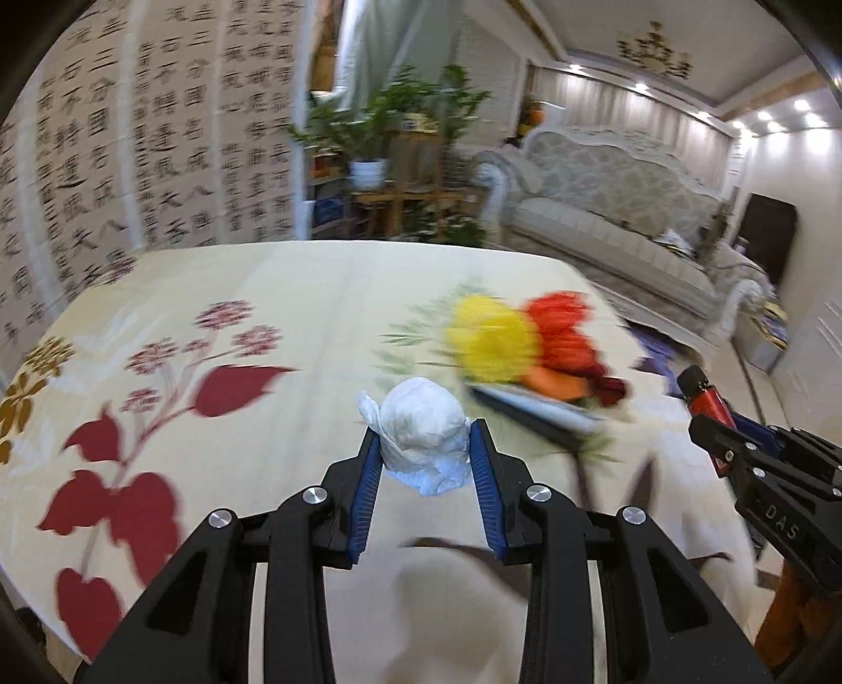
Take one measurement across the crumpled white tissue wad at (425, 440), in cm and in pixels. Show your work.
Actual size ≈ 4.6 cm
Opposite edges: (400, 383), (448, 491)
Size in pixels = √((448 − 400)² + (491 − 383)²) = 118 px
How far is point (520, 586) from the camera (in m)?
0.130
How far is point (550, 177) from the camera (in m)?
1.869
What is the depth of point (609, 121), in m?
3.692
